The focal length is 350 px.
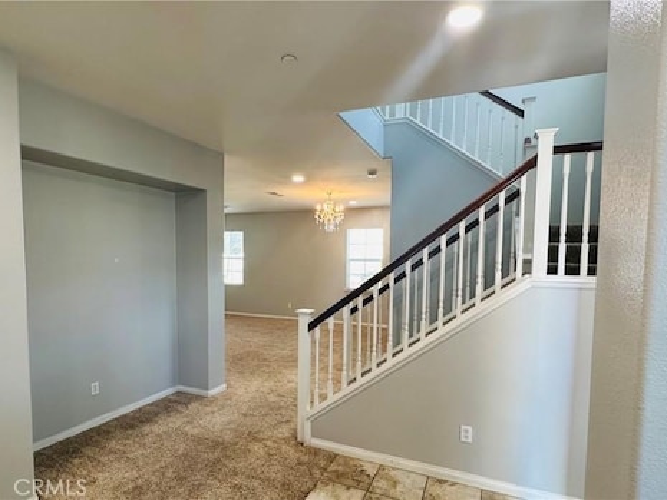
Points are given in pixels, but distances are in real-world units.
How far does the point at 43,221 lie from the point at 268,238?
5623 millimetres

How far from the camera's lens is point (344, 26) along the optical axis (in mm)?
1630

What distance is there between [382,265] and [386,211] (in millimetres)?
1182

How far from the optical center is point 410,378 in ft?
7.79

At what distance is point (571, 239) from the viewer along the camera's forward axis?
2821mm

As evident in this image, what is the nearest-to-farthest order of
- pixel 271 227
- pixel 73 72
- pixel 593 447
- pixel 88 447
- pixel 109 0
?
pixel 593 447 < pixel 109 0 < pixel 73 72 < pixel 88 447 < pixel 271 227

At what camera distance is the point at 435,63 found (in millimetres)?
1960

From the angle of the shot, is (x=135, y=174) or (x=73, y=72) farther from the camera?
(x=135, y=174)

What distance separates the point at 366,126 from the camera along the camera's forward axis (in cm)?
352

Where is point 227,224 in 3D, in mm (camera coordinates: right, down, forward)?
(-2664, -651, 8821)

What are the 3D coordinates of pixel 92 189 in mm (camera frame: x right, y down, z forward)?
(-2083, -522, 3038)

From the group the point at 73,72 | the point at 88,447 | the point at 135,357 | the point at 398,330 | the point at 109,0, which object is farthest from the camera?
the point at 398,330

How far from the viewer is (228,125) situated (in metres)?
2.90

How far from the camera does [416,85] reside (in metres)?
2.22

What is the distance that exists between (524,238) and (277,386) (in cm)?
298

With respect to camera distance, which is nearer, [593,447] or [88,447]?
[593,447]

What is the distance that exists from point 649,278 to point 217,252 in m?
3.50

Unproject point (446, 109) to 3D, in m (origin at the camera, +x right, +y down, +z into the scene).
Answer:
(1.26, -1.57, 3.93)

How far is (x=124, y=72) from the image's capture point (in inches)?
81.2

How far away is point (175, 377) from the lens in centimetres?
380

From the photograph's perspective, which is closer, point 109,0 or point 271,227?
point 109,0

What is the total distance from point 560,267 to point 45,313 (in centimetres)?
366

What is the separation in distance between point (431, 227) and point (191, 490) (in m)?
3.14
